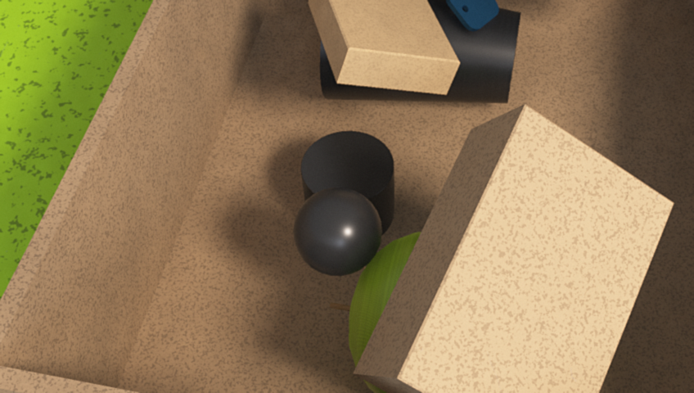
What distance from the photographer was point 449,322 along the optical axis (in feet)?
1.059

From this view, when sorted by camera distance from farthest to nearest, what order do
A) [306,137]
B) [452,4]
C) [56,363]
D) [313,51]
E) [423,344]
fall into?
[313,51]
[306,137]
[452,4]
[56,363]
[423,344]

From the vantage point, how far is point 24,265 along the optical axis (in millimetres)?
354

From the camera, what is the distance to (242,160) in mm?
533

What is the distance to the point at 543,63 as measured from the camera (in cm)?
57.0

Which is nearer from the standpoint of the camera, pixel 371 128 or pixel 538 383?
pixel 538 383

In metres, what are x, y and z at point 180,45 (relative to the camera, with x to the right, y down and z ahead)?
(-0.084, -0.076, 0.465)

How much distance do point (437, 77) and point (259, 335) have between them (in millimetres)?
156

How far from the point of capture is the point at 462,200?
351 millimetres

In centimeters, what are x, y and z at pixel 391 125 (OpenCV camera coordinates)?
(2.6, -4.2, 54.5)

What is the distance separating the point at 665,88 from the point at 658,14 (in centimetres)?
6.6

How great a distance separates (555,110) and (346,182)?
0.499 ft

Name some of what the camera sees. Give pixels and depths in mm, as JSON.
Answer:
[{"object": "box", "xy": [519, 268], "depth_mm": 335}]

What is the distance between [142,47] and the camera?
0.424 m

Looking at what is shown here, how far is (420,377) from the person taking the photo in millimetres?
316

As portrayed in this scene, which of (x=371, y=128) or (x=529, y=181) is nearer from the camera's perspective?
(x=529, y=181)

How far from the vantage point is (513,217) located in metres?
0.337

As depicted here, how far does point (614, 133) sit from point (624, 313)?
0.209m
